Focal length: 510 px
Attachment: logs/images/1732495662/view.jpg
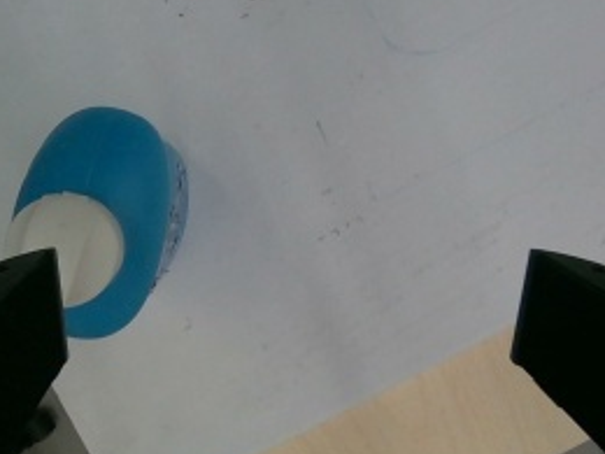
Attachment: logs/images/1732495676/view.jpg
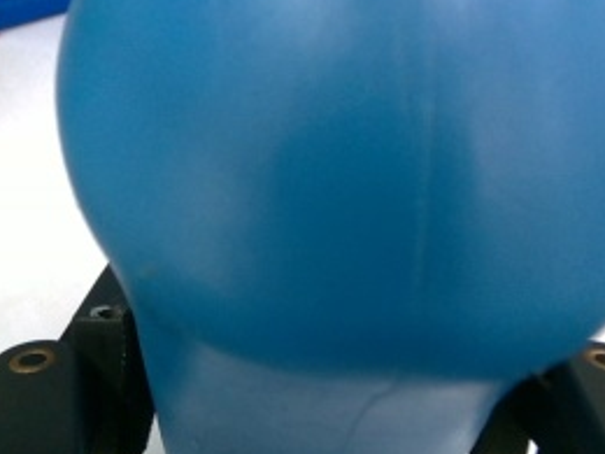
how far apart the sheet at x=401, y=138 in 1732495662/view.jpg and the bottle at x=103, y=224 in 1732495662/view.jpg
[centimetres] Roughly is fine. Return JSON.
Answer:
{"value_cm": 25}
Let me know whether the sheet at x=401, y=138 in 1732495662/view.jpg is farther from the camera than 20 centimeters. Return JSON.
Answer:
{"value": true}
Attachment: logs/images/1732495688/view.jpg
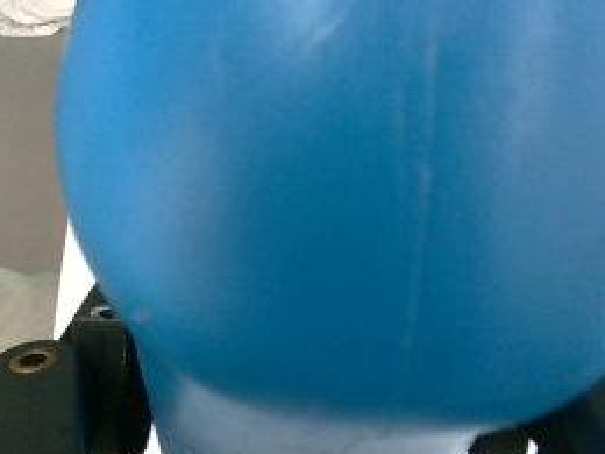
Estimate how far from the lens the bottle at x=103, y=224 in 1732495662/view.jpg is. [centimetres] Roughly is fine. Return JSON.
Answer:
{"value_cm": 14}
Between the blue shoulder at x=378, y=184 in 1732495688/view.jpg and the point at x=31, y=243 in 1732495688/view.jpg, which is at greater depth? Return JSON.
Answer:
{"value": "point at x=31, y=243 in 1732495688/view.jpg"}
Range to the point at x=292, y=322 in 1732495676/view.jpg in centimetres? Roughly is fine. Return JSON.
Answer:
{"value_cm": 5}
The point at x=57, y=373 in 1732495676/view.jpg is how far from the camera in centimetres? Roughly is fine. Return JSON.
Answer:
{"value_cm": 6}
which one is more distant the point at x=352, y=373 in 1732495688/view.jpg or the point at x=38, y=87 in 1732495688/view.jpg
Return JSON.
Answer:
{"value": "point at x=38, y=87 in 1732495688/view.jpg"}
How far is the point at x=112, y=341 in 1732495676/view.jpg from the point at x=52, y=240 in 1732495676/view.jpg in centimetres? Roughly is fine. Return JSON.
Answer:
{"value_cm": 19}
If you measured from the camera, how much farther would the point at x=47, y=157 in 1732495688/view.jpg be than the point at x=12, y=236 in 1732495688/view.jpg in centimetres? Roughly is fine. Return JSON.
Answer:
{"value_cm": 17}
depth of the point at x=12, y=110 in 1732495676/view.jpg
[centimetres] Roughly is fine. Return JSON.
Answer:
{"value_cm": 31}
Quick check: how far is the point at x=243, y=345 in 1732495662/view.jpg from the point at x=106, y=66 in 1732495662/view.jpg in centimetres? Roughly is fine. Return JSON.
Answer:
{"value_cm": 20}
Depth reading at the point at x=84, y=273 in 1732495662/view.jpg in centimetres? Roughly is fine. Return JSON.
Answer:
{"value_cm": 14}
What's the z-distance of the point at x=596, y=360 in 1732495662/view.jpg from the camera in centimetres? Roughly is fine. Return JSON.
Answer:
{"value_cm": 9}
